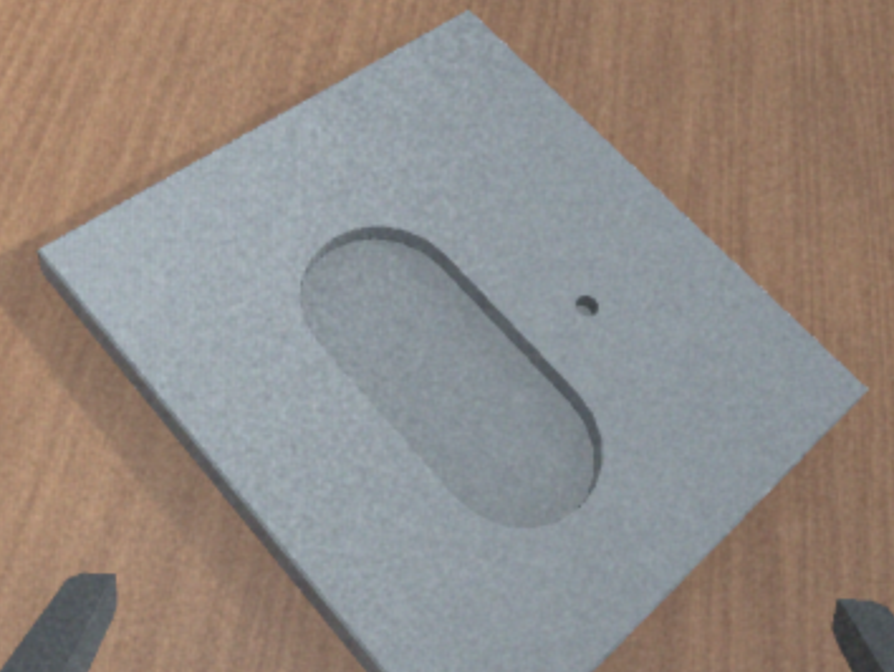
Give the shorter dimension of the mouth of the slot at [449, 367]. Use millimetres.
Around 30 mm
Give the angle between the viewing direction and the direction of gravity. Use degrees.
Around 30°
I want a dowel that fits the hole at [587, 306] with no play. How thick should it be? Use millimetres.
Around 5 mm
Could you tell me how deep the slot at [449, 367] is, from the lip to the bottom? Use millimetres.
Around 5 mm
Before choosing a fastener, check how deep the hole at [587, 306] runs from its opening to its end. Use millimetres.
Around 4 mm
